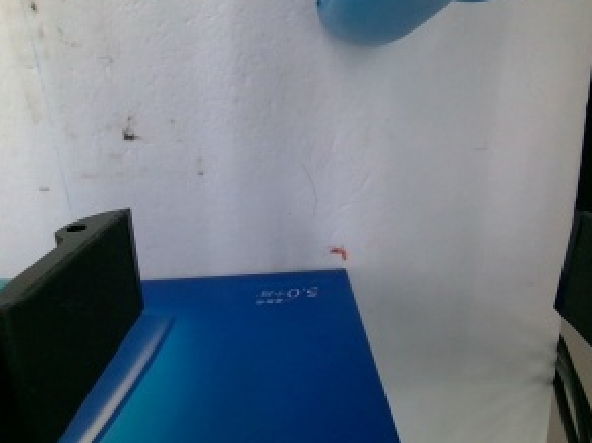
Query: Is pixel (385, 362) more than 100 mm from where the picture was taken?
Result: yes
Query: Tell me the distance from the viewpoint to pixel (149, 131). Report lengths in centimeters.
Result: The camera is 24.1 cm from pixel (149, 131).
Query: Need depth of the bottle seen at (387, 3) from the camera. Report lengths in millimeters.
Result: It's about 134 mm away.
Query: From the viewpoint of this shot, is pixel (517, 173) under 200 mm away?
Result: no
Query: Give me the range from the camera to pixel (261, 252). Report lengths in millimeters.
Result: I'd estimate 263 mm.
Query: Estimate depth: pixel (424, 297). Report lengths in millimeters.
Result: About 276 mm from the camera.
